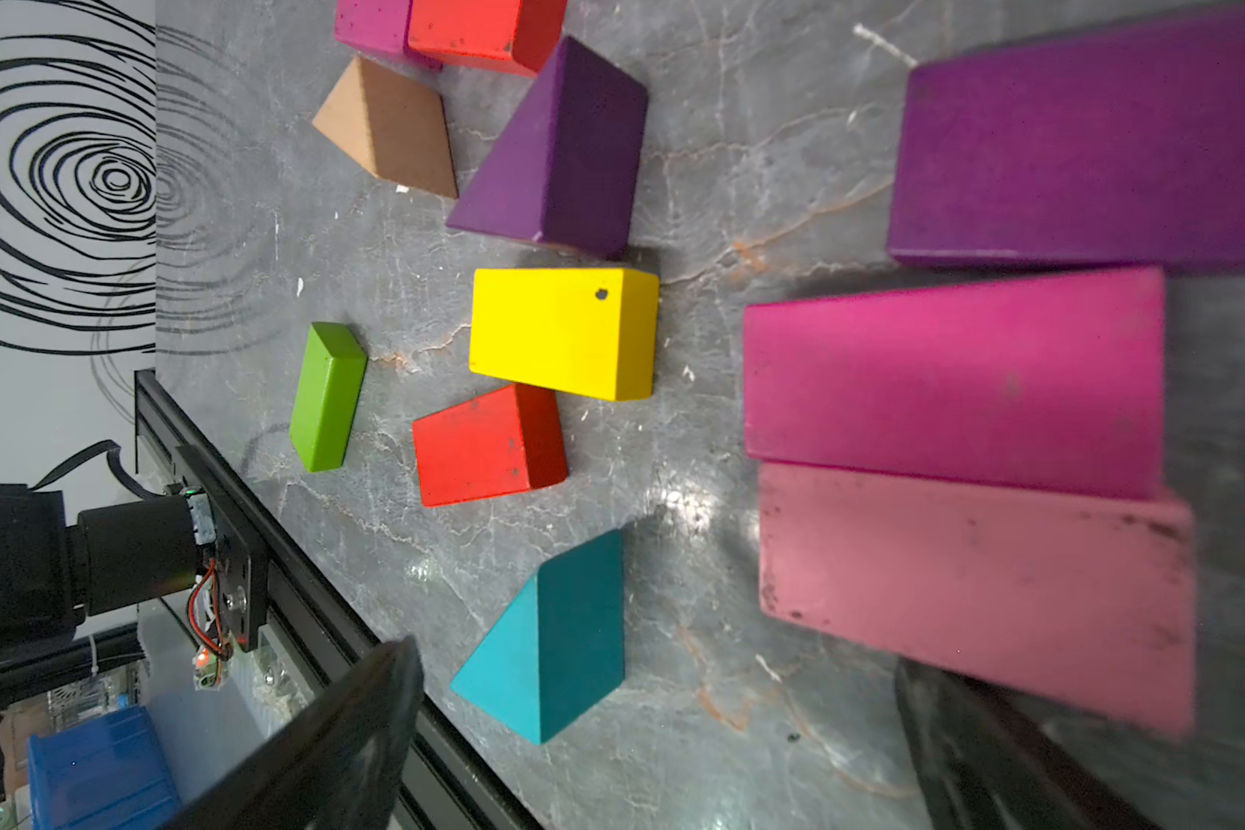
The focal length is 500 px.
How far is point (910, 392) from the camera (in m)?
0.077
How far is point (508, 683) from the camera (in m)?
0.124
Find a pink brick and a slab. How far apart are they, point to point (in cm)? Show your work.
Pink brick: at (1032, 591), depth ≈ 7.0 cm
Slab: at (1187, 141), depth ≈ 6.3 cm
Offset across the image ≈ 5.7 cm
Depth offset = 7.0 − 6.3 = 0.7 cm
Straight-line distance = √(offset across the image² + depth offset²) = √(5.7² + 0.7²) = 5.7 cm
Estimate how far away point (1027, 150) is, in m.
0.072
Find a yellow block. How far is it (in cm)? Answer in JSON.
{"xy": [563, 326], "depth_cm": 12.9}
